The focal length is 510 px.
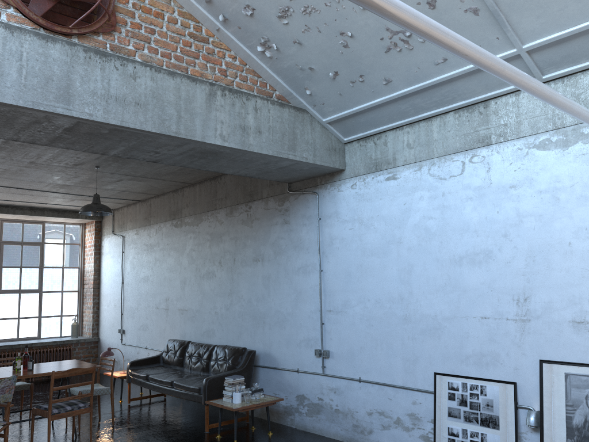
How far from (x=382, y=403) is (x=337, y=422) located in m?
0.81

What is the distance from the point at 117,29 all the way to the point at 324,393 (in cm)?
492

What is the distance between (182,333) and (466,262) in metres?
5.97

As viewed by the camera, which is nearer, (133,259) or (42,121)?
(42,121)

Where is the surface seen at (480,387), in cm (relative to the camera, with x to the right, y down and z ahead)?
(184, 164, 505)

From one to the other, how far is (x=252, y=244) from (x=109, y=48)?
3.97 meters

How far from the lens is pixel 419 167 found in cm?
579

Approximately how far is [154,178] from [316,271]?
379 centimetres

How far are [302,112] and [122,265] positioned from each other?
7137 mm

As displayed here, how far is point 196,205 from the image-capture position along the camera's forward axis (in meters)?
9.42

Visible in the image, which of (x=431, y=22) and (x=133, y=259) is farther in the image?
(x=133, y=259)

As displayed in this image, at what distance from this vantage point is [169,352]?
9.01 metres

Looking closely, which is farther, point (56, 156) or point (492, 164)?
point (56, 156)

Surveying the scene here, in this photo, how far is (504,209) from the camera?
5.00 m

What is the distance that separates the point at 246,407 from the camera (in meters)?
6.40

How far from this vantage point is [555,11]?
4148mm

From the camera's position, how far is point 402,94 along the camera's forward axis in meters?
5.51

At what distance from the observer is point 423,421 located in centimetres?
552

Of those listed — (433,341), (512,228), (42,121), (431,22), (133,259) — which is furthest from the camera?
(133,259)

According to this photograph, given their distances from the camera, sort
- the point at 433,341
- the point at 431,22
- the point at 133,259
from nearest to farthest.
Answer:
the point at 431,22, the point at 433,341, the point at 133,259

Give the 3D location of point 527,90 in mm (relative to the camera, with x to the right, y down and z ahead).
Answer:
(1394, -782, 3048)

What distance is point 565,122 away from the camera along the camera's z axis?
463 cm

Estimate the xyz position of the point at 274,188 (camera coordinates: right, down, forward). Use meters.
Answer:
(-0.31, -0.49, 7.74)
